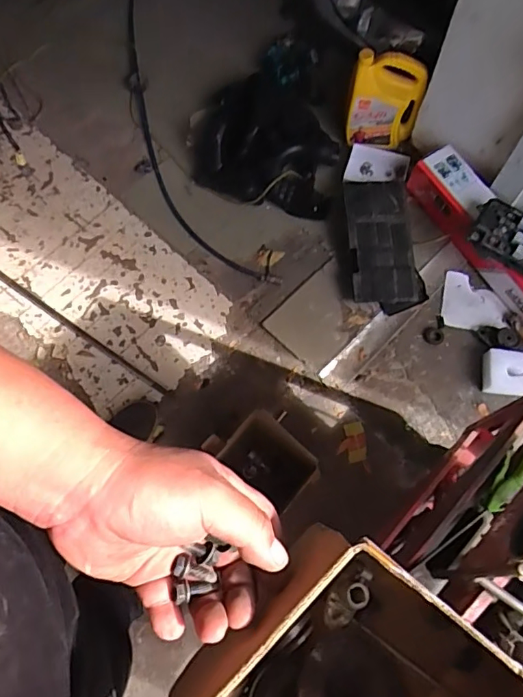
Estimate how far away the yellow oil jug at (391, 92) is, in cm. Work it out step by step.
Edges: (400, 52), (385, 148)
Real size ≈ 28.1 cm
Size in pixels = √((400 − 385)² + (148 − 52)²) = 97 px
Focal length ≈ 520 px
Distance from the camera = focal length × real size / size in pixels = 520 × 28.1 / 97 = 150.6 cm
